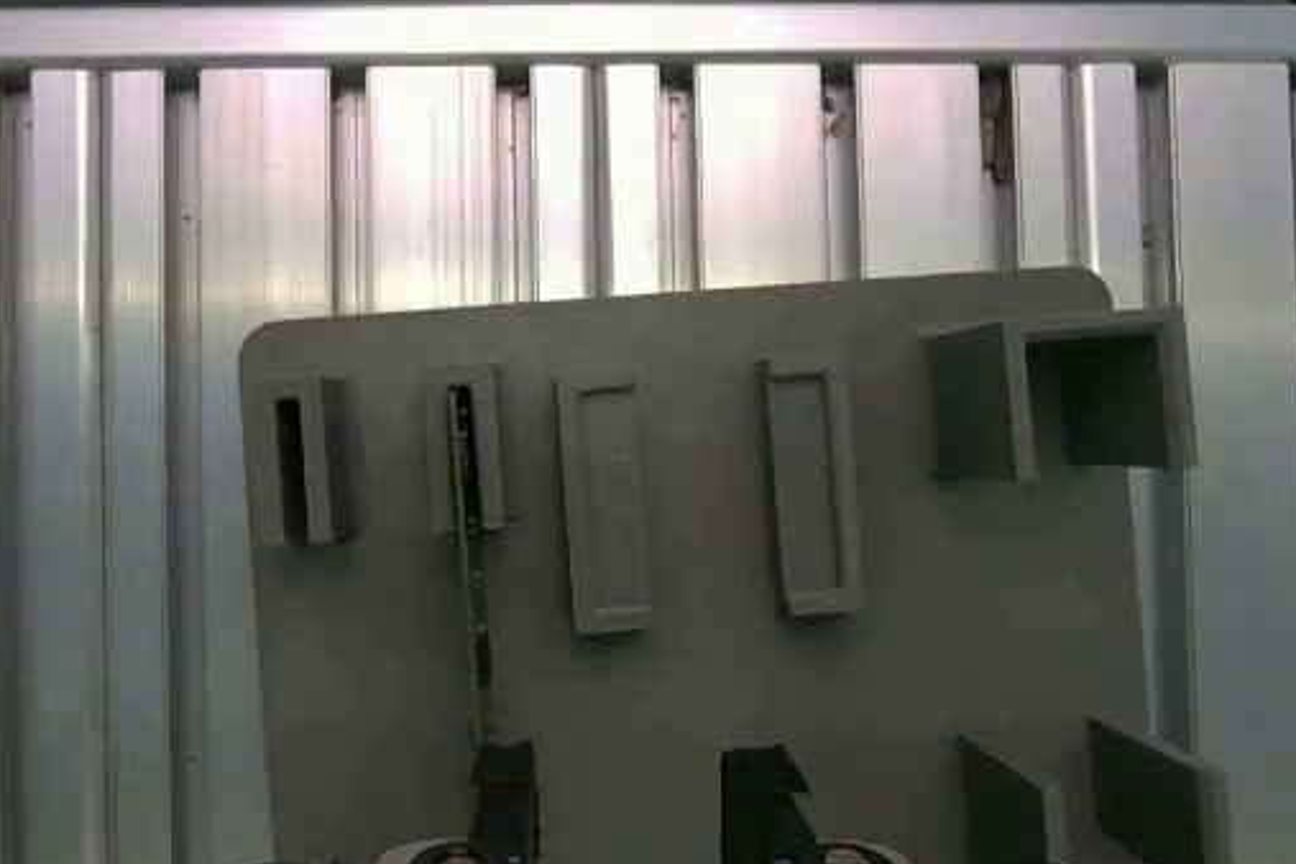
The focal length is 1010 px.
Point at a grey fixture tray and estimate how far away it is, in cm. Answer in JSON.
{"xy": [742, 550], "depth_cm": 23.4}
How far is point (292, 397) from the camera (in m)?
0.212
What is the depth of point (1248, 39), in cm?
25.0
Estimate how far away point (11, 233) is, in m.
0.242
